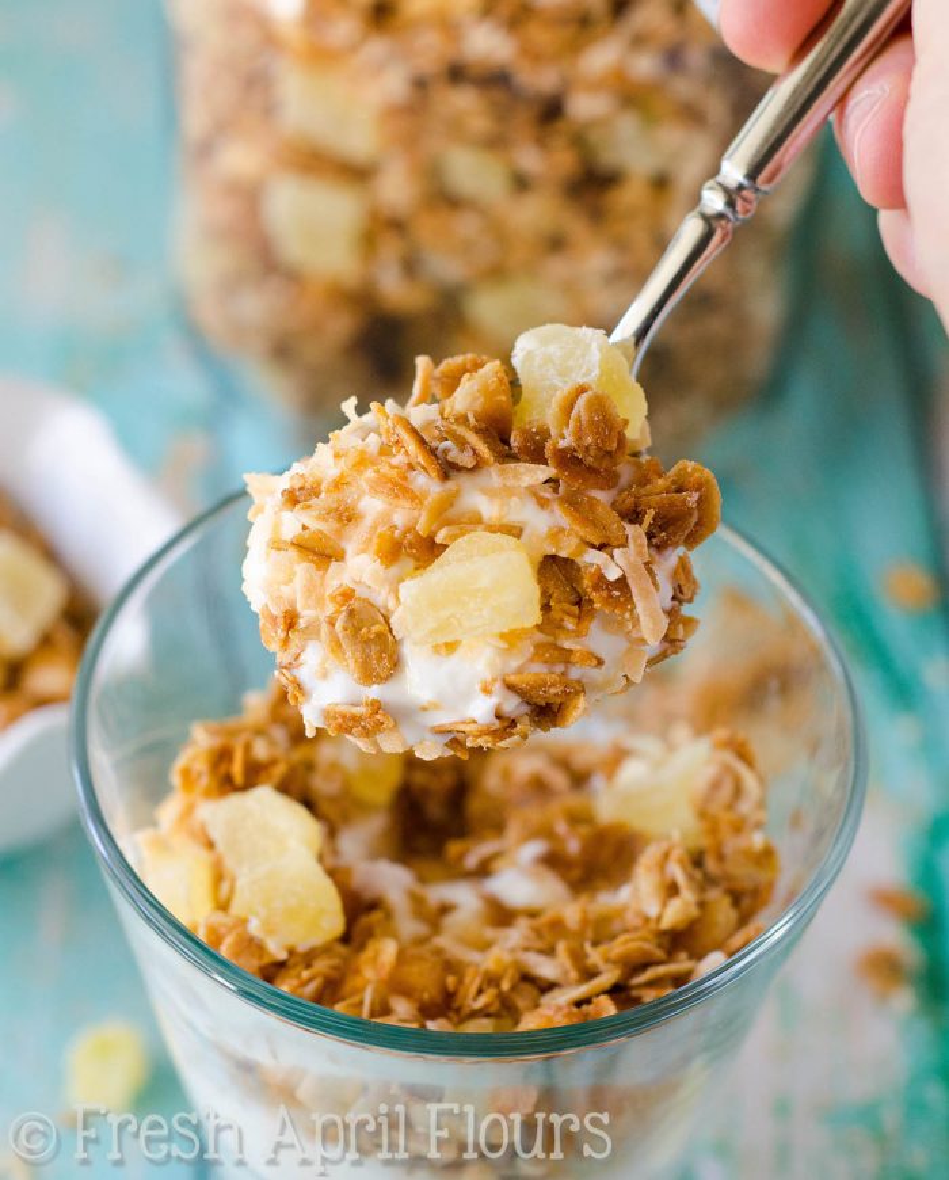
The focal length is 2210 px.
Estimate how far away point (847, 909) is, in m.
0.341
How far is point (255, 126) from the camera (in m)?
0.360
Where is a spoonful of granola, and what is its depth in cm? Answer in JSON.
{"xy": [480, 552], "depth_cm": 23.9}
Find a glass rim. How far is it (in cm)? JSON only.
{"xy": [439, 1038], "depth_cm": 23.5}
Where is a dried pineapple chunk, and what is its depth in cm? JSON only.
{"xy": [471, 593], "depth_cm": 23.8}
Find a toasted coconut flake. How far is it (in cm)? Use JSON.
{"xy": [643, 596], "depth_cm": 24.1}
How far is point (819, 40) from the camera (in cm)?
27.6
